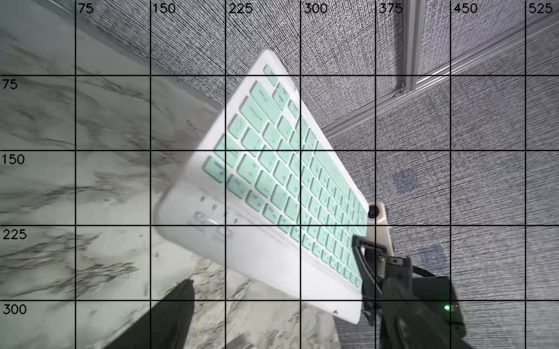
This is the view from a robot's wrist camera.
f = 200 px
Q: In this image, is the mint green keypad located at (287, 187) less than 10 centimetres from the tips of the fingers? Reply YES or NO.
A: YES.
